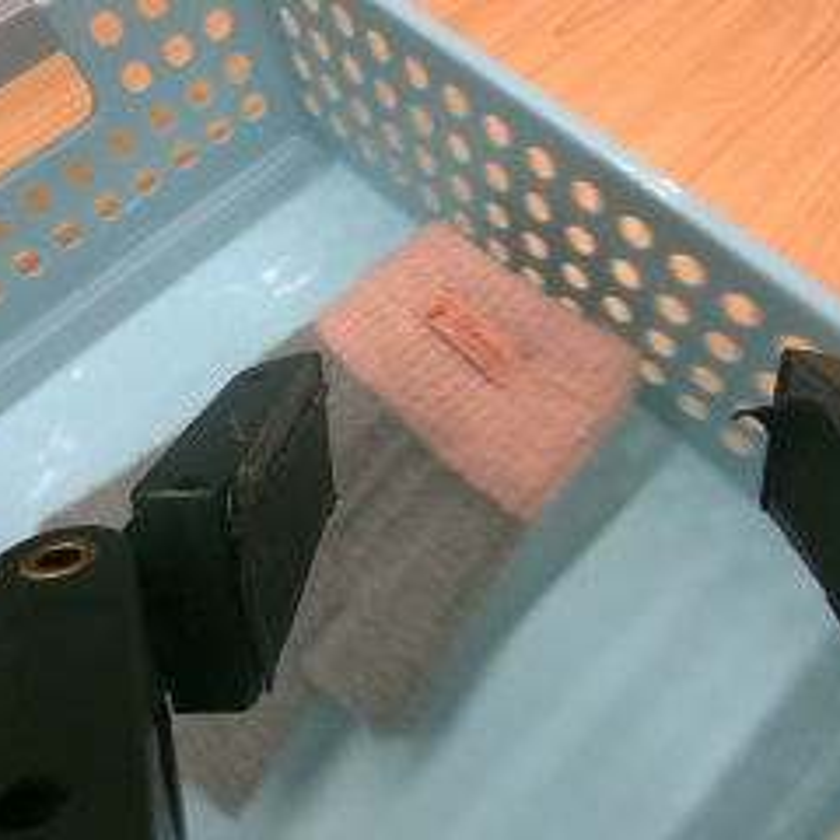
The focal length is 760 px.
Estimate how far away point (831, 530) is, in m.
0.091
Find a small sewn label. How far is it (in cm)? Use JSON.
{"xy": [453, 320], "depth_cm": 19.4}
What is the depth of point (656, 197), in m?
0.162
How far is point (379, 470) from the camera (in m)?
0.188
